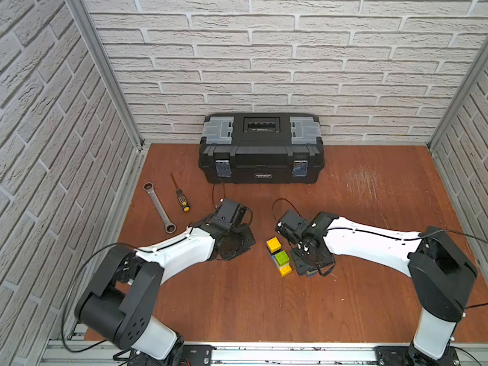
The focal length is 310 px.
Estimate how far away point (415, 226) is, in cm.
100.8
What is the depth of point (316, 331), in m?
0.807
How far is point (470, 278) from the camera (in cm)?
50.1
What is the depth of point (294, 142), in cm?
98.8
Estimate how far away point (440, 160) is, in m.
1.237
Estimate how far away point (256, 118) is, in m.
1.055
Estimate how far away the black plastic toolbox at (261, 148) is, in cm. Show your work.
Edge pixels: (261, 112), (261, 183)
True span ≈ 24.3 cm
Span in the image = 183 - 112 = 71 px
Distance = focal length · true span / span in the image = 310 · 24.3 / 71 = 106.1 cm
